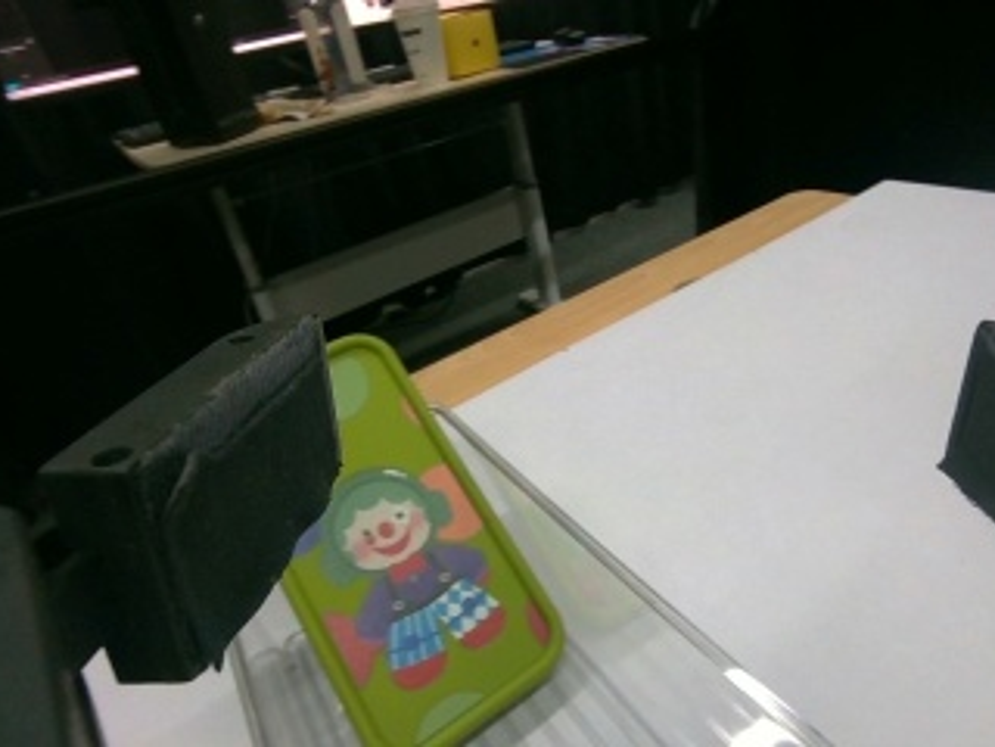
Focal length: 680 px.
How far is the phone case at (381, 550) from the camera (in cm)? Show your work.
True size: about 7.3 cm
Edge pixels: (293, 607), (477, 490)
Size in the image = sqrt((477 - 293)^2 + (607 - 490)^2) = 218 px
Distance from the camera = focal length * true size / size in the image = 680 * 7.3 / 218 = 22.8 cm
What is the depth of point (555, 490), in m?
0.337
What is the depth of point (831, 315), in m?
0.445
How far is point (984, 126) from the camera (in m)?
0.966
